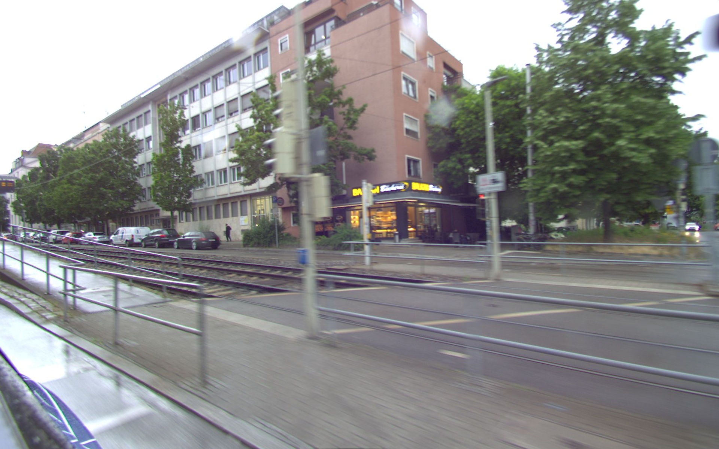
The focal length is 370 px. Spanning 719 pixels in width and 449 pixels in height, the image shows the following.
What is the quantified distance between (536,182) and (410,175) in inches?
424

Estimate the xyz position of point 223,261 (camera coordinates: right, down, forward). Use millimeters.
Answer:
(-6281, 1774, 17960)

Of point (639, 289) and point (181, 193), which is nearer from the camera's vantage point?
point (639, 289)

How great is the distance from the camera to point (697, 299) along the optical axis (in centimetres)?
692

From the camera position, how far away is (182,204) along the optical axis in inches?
1396

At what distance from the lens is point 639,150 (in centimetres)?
1603

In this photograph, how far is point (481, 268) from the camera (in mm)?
12630

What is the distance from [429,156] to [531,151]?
733 cm

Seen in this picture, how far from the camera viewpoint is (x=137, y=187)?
42.8 m

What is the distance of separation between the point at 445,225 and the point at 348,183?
8659mm

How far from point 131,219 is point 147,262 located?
39327mm

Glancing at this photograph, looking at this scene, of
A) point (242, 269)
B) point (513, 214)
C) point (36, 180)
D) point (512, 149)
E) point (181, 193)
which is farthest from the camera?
point (36, 180)

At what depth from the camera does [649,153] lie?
51.1ft

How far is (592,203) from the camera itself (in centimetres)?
1979

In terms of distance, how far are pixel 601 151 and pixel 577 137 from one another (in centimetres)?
192

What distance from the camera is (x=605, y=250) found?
18.5 meters

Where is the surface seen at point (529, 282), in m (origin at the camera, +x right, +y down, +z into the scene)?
(4.38, 1.44, 9.32)

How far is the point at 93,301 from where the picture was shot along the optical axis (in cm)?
755

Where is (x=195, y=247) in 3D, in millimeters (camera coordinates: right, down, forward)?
(-11782, 1758, 27832)

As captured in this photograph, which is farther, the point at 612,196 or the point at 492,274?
the point at 612,196

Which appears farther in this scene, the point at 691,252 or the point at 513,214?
the point at 513,214

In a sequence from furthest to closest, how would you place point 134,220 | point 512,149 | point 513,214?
1. point 134,220
2. point 513,214
3. point 512,149

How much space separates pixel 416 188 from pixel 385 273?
471 inches
